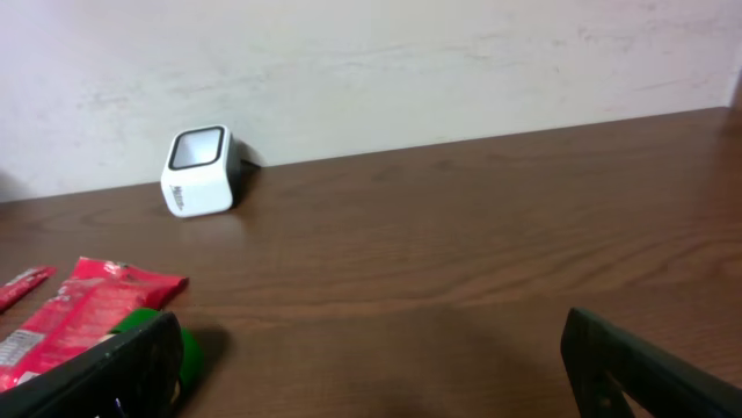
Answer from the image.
Question: If the gripper needs to retreat from the red pouch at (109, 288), does it go right or left from the camera's viewpoint?
Answer: right

Question: Suppose the arm on whichever side of the frame is closer handles the white cube scanner. Is that the left-side arm?
Answer: yes

